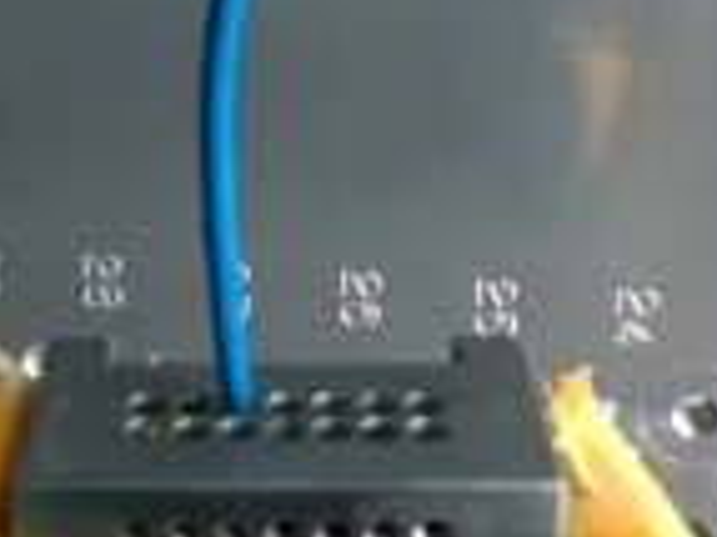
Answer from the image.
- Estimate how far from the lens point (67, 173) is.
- Looks like 225 mm.
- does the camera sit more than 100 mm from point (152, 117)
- Yes
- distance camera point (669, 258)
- Roughly 218 mm from the viewpoint.
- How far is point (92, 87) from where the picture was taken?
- Around 220 mm.
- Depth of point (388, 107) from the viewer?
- That's 215 mm.
